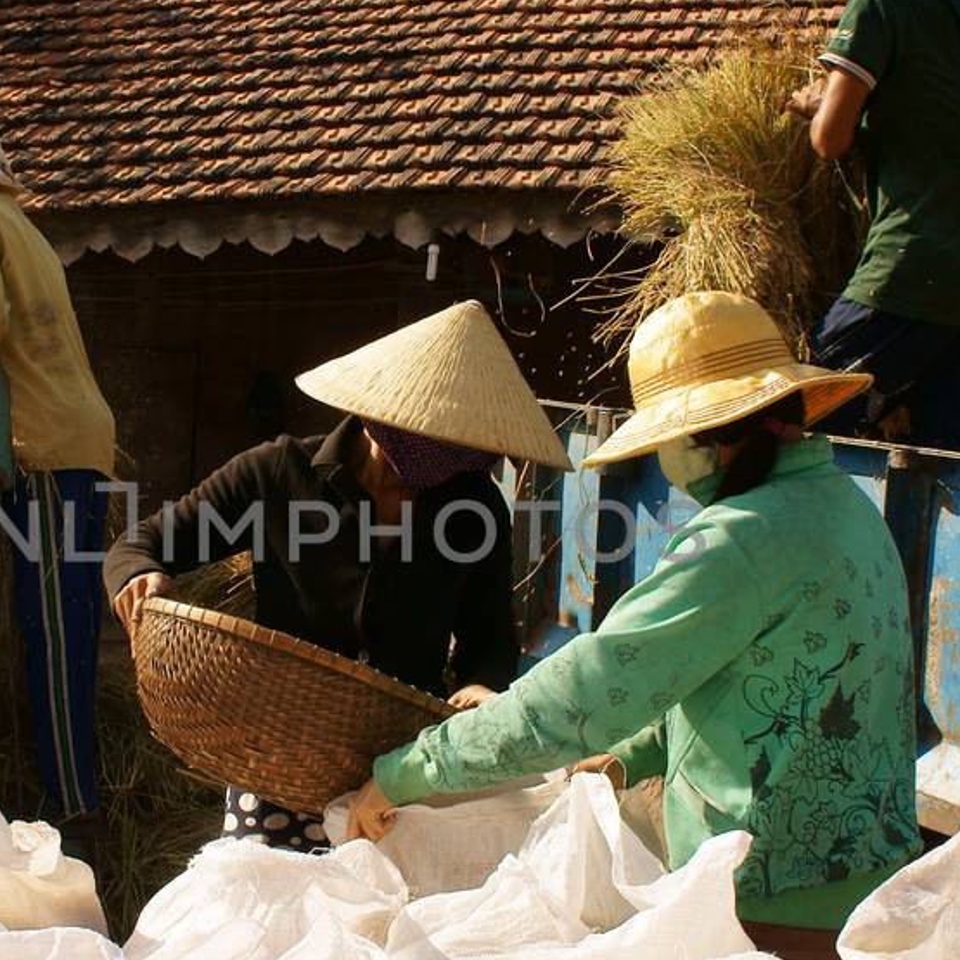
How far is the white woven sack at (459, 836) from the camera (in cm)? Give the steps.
Endpoints: (323, 825), (559, 794)
Real size ≈ 37.4 cm
Size in pixels = √((559 − 323)² + (825 − 794)²) = 238 px
Focal length ≈ 2060 px
Distance = focal length × real size / size in pixels = 2060 × 37.4 / 238 = 323.7 cm
